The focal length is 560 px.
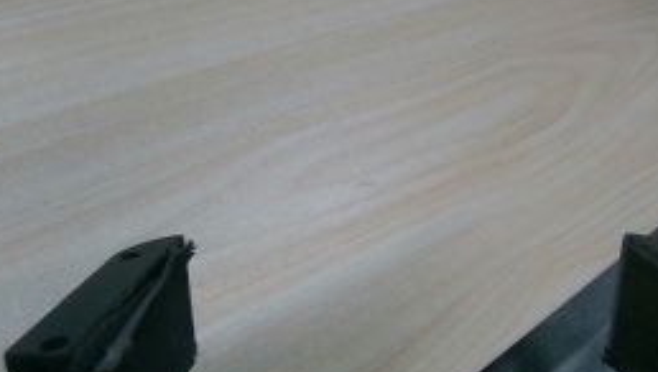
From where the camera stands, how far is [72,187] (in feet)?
0.438

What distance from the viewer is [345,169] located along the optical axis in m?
0.158

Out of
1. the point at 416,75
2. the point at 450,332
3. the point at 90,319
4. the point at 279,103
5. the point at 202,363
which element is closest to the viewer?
the point at 90,319

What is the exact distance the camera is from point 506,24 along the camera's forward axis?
0.216 m

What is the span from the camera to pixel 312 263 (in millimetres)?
140

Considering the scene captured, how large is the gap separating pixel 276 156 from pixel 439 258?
0.053 m

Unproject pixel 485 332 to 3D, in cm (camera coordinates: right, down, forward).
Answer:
(4.2, 3.9, 14.4)

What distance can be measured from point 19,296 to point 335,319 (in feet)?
0.227

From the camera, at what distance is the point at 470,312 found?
14.6cm

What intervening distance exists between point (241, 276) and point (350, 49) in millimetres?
88

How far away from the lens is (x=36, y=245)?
12.4cm

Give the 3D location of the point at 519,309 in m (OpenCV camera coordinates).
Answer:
(0.053, 0.035, 0.151)

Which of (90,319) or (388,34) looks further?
(388,34)

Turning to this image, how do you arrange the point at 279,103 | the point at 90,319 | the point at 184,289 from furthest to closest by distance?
the point at 279,103, the point at 184,289, the point at 90,319

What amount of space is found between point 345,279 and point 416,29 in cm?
10.2

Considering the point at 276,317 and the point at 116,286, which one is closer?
the point at 116,286

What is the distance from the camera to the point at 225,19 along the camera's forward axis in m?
0.175

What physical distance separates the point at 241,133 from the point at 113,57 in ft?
0.131

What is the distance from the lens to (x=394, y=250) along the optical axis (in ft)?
0.489

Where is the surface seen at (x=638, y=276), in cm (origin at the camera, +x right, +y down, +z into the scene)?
(4.9, 1.4, 8.3)

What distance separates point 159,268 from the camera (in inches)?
3.28

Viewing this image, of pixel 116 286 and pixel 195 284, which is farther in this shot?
pixel 195 284

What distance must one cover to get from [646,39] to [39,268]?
9.88 inches
